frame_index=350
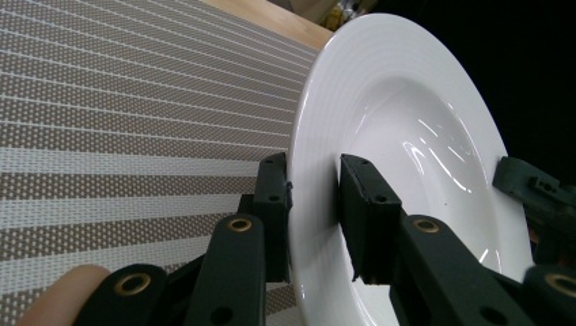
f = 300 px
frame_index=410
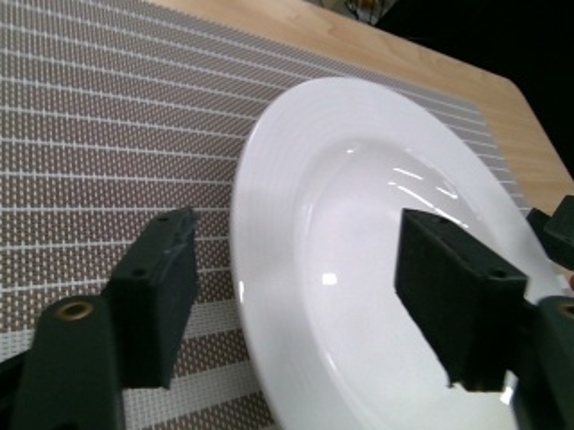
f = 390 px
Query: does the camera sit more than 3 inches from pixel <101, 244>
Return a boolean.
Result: True
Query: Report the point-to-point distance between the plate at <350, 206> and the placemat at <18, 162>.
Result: 5.6 inches
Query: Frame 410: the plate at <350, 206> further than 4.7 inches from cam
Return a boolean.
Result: True
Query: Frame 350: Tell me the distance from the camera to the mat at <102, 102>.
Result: 5.9 inches
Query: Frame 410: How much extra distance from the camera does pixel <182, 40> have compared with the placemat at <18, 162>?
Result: 2.7 inches
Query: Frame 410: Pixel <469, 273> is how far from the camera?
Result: 3.0 inches
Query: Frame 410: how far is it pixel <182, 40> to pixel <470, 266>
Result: 6.8 inches
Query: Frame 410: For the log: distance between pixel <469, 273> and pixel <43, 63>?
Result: 6.3 inches
